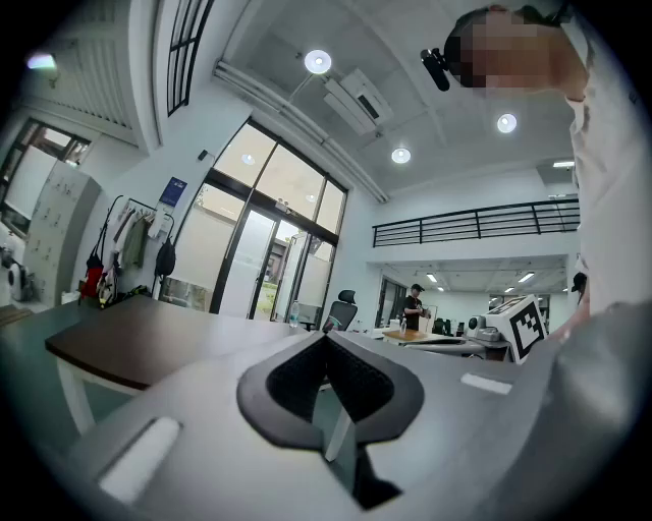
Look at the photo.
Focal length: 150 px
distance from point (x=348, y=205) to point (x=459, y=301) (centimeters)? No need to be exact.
671 centimeters
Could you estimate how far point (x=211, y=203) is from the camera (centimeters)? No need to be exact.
232 centimeters
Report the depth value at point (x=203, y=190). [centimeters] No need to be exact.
220 centimeters
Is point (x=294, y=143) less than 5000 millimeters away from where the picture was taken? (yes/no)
yes
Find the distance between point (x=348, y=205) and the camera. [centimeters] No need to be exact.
454 centimeters
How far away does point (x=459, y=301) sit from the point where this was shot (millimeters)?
5684 millimeters
